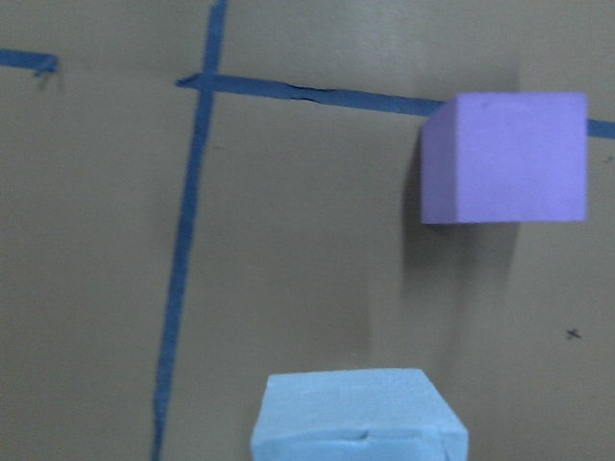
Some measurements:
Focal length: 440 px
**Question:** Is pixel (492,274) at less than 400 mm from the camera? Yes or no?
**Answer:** yes

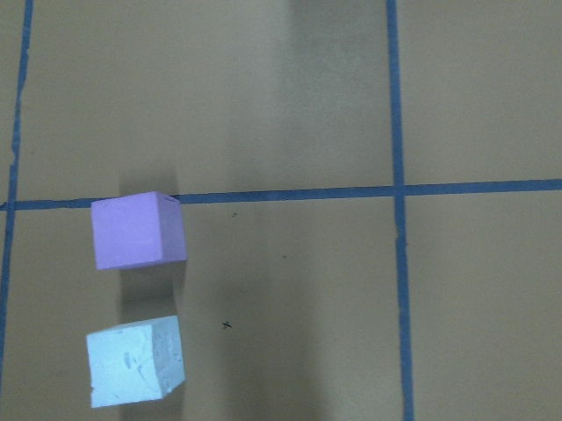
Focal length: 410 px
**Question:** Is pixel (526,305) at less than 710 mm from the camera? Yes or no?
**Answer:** yes

